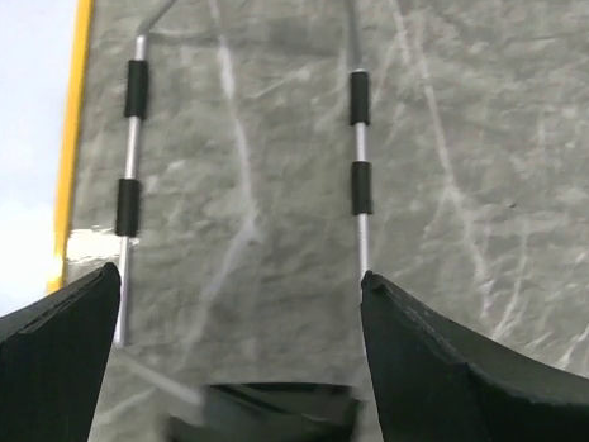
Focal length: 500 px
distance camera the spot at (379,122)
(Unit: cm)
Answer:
I'd estimate 26.4 centimeters.
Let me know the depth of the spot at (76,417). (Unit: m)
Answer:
That's 0.111 meters.
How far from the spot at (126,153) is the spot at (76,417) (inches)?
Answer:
Just about 5.6 inches.
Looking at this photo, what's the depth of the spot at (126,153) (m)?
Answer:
Depth: 0.228 meters.
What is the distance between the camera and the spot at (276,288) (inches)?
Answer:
Its depth is about 9.6 inches.
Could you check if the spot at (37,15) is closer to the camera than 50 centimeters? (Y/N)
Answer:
Y.
